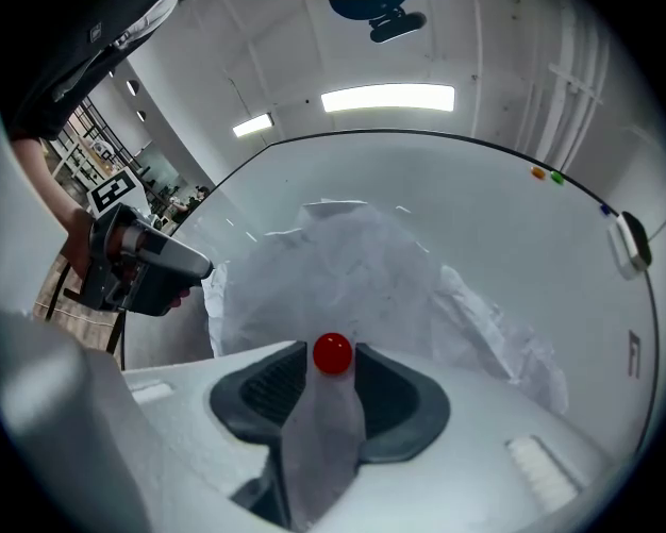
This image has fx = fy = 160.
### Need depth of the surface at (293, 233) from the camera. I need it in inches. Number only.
7.3

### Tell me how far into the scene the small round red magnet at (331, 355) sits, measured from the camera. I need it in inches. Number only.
4.3

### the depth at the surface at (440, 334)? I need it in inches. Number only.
3.7

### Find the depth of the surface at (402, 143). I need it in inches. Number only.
10.6

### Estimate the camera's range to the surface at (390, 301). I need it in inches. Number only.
4.8

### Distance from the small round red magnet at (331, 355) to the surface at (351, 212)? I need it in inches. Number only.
5.4

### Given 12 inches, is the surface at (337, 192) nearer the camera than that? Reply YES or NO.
YES.

